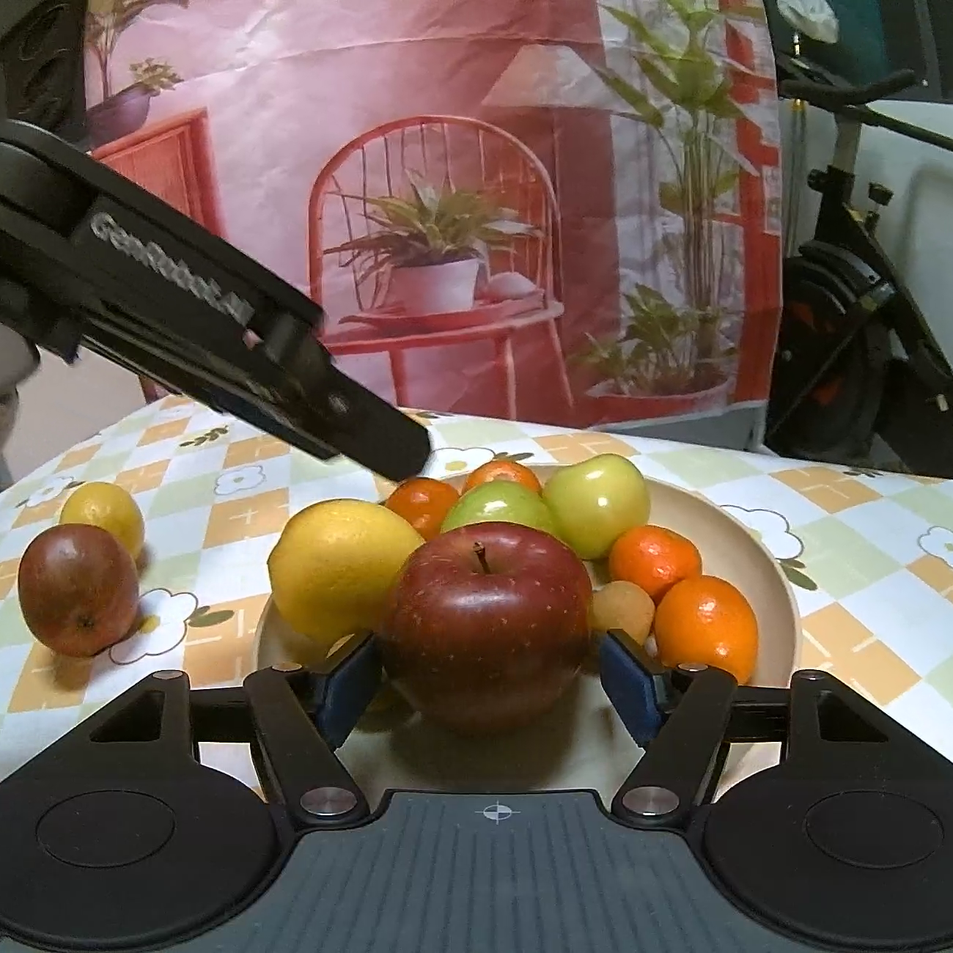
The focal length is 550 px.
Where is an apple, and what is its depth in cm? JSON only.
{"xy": [485, 630], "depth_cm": 11.8}
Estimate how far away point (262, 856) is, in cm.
4.5
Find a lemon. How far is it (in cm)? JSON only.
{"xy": [334, 561], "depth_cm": 18.2}
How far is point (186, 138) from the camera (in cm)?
59.2
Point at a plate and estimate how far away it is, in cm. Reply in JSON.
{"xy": [579, 745], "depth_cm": 16.2}
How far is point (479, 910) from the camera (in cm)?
4.2
